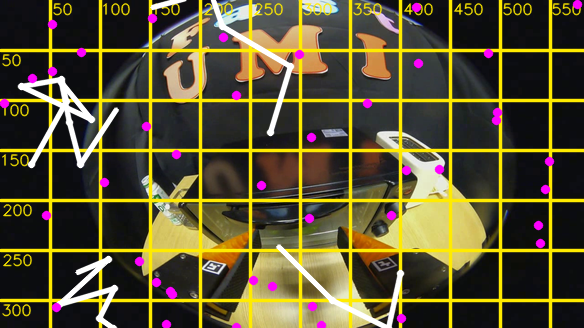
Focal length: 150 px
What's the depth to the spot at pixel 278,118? 551 mm
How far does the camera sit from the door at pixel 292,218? 125 mm
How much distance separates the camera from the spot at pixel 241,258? 84 mm
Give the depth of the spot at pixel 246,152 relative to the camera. 251 mm
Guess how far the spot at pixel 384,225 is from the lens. 207 mm
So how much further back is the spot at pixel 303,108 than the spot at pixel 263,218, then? 403 mm
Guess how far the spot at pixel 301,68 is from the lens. 428 mm
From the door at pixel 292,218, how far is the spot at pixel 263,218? 26 mm
